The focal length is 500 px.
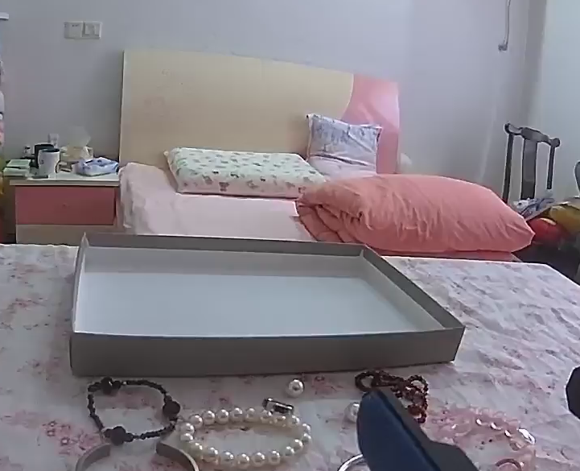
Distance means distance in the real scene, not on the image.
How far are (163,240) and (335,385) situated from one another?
24.8 cm

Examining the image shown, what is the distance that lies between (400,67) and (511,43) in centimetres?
100.4

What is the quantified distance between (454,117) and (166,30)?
1813mm

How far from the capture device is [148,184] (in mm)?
1954

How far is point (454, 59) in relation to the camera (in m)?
2.836

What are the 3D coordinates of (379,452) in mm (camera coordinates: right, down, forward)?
(22, 47, 101)

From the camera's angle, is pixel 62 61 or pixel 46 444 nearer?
pixel 46 444

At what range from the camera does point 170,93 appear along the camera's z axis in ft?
7.254

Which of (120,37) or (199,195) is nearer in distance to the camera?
(199,195)

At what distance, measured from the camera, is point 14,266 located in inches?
17.63

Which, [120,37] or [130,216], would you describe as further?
[120,37]

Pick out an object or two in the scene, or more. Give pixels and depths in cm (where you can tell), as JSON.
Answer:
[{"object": "empty grey tray", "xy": [262, 355], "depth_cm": 34.7}, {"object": "black bead bracelet", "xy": [115, 435]}, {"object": "white pearl bracelet", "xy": [242, 460]}]

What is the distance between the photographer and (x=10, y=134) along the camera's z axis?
2.031 meters

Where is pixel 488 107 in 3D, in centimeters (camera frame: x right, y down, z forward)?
(136.6, -83.4, 304.9)

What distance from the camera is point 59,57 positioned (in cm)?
201.9

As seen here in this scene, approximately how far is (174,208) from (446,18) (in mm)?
2122

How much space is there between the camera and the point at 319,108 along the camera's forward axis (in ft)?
8.218

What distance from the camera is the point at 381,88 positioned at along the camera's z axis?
2.624 meters
